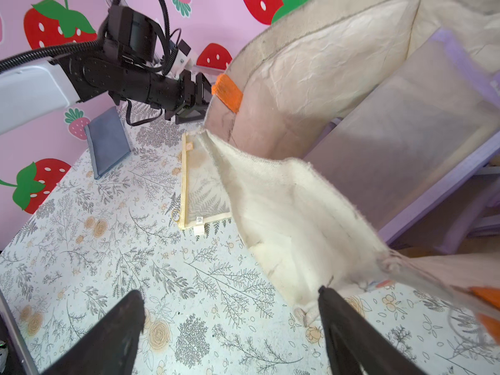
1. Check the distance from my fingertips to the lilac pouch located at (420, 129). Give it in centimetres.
24.3 cm.
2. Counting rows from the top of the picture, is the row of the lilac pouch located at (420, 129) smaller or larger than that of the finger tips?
Smaller.
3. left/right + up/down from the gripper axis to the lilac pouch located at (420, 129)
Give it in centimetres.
Right by 18.9 cm; up by 3.9 cm.
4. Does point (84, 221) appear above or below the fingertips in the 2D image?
Above.
